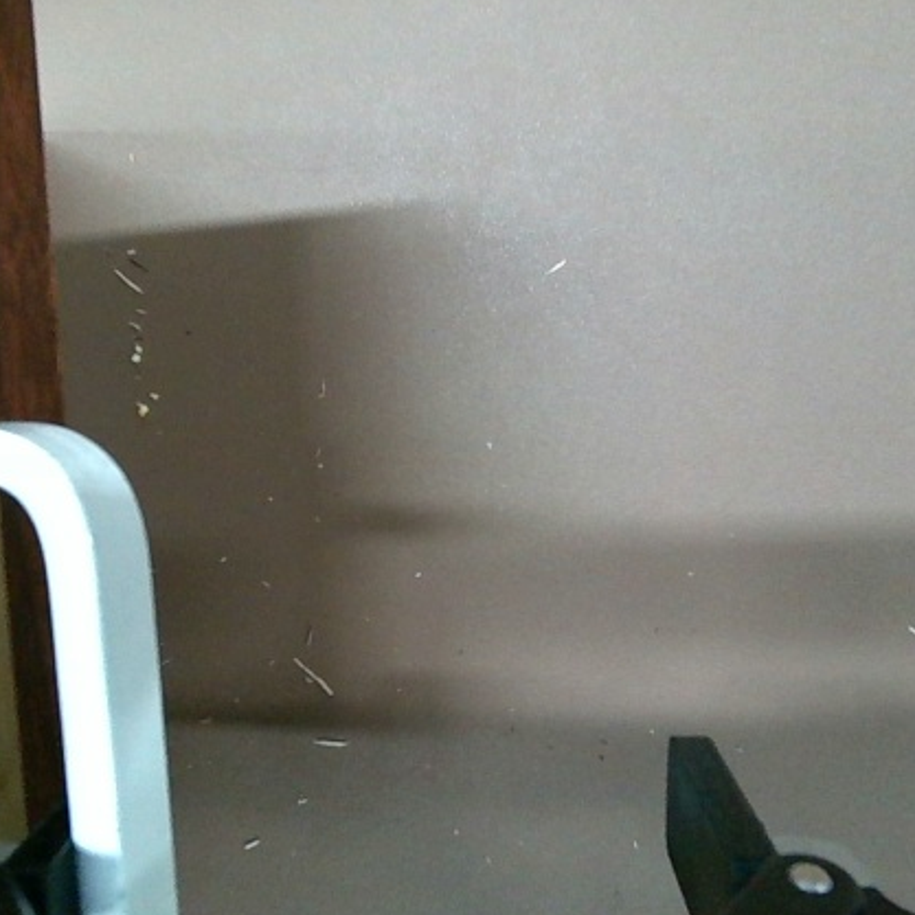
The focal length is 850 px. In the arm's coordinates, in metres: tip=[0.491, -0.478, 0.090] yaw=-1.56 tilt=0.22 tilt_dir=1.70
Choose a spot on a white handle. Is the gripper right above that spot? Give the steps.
White handle: pixel (64, 479)
Going straight down, the gripper lands at: (508, 612)
Gap right in the picture: about -0.030 m
Gap up in the picture: about 0.064 m
Picture right, in the arm's axes = (cos(yaw), sin(yaw)) = (cos(-1.56), sin(-1.56)) = (0.011, -1.000)
Picture up, in the arm's axes = (-sin(yaw), cos(yaw)) = (1.000, 0.011)
Move = gap right * picture right + gap up * picture up = -0.030 * (0.011, -1.000) + 0.064 * (1.000, 0.011) = (0.064, 0.031) m
New position = tip + move = (0.491, -0.478) + (0.064, 0.031) = (0.555, -0.447) m
Length of the move = sqrt(0.064^2 + 0.031^2) = 0.071 m
Lined up (within 0.02 m)? 0.071 >= 0.02, so no
